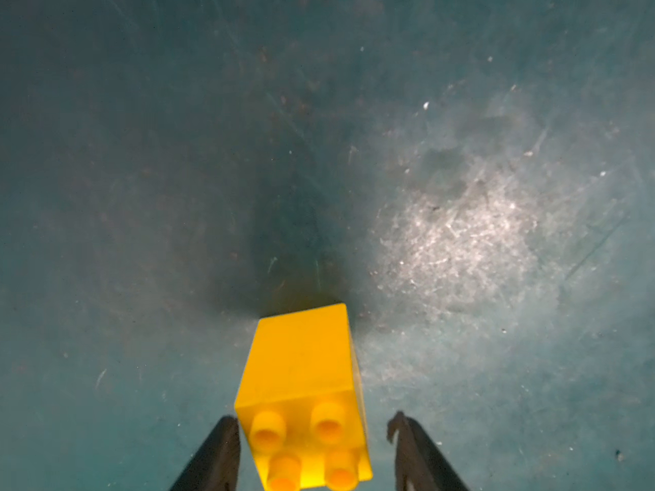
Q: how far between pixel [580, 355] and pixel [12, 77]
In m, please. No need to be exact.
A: 0.20 m
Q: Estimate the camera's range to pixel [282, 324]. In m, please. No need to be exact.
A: 0.11 m
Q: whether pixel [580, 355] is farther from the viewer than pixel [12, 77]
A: yep
